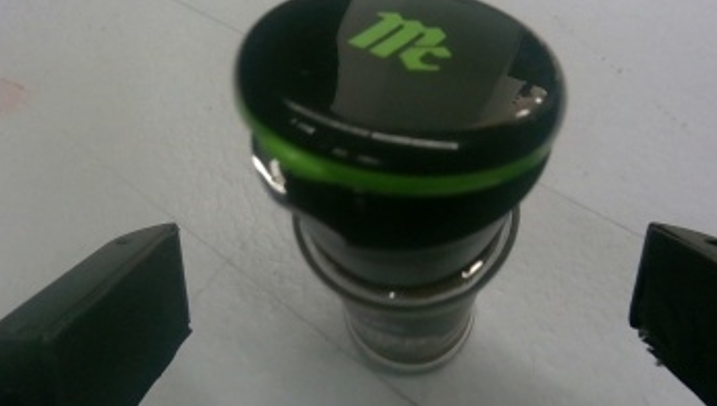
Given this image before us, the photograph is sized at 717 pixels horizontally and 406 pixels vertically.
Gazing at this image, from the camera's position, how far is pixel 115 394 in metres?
0.069

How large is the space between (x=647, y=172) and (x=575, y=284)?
0.185 feet

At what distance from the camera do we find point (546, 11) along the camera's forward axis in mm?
216

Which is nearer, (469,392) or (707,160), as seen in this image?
(469,392)

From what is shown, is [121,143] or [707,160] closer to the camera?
[707,160]

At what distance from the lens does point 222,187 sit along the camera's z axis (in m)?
0.186

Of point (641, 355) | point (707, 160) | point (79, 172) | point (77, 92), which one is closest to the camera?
point (641, 355)

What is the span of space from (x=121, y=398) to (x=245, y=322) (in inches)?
3.46

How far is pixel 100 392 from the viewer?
0.217 feet

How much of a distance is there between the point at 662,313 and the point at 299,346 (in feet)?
0.352

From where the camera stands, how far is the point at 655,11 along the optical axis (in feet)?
0.684

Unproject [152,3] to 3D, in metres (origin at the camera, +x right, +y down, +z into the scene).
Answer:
(-0.113, -0.109, 0.248)

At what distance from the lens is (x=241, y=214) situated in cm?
17.9

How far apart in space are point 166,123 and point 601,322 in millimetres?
193

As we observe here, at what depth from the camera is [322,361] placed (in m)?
0.149

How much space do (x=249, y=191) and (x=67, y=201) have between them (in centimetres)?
7.9

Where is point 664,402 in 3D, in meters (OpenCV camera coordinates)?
(0.092, 0.060, 0.132)

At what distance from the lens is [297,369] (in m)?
0.148

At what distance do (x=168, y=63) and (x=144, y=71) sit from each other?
0.013 m

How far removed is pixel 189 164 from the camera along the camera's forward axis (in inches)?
7.61

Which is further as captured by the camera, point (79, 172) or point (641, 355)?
point (79, 172)

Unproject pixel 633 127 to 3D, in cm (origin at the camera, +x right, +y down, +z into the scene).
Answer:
(11.1, -3.1, 18.0)

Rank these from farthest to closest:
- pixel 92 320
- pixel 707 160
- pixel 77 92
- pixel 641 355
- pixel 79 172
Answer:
pixel 77 92
pixel 79 172
pixel 707 160
pixel 641 355
pixel 92 320
